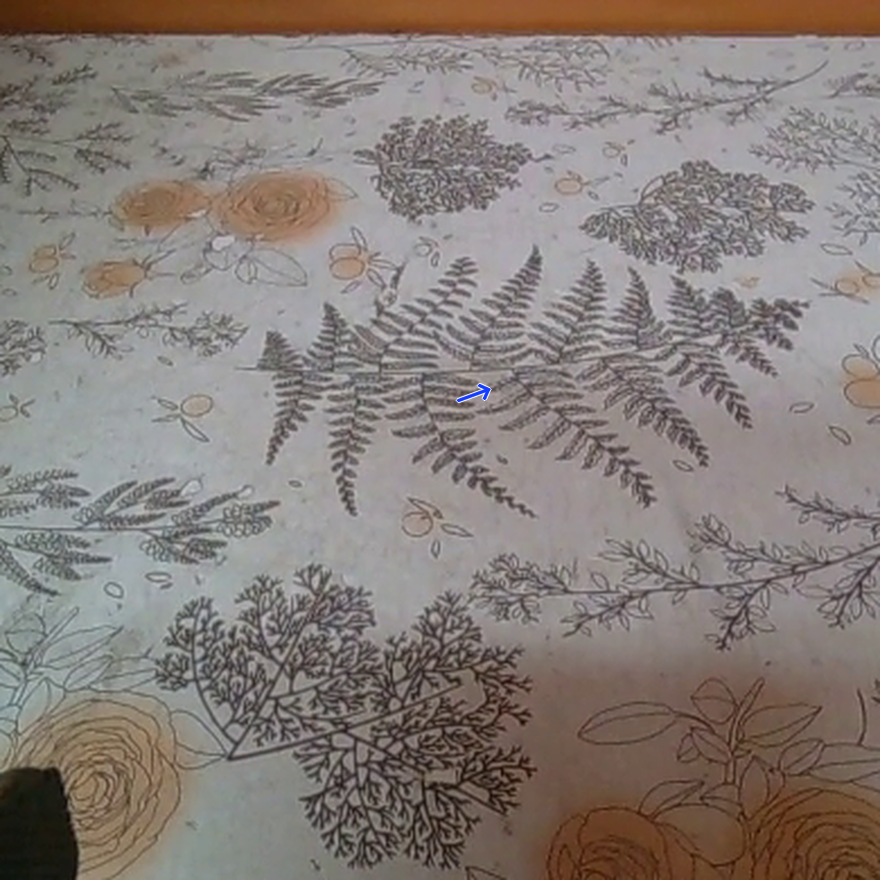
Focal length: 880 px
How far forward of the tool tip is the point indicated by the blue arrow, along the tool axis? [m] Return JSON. {"value_m": 0.154}
